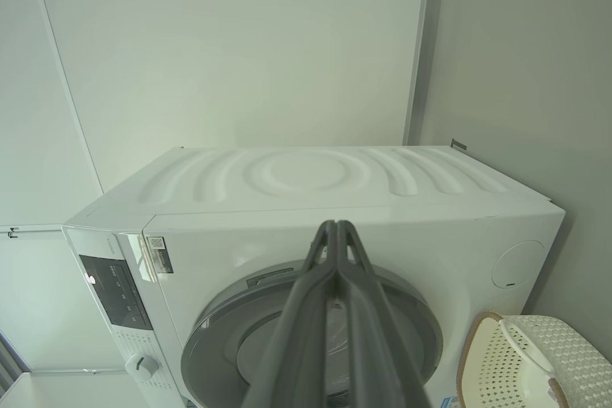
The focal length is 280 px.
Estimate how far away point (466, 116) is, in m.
0.846
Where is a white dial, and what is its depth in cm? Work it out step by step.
Position in the image: (141, 366)
Edges: (130, 357), (152, 374)
Span in the image = √((152 - 130)² + (374 - 357)²) = 28 px
Real span ≈ 5.8 cm
Depth = focal length × real span / span in the image = 280 × 5.8 / 28 = 58.0 cm
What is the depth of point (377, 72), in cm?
96.8
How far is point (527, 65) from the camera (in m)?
0.604
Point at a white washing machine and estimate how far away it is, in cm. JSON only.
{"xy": [192, 239], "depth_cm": 43.2}
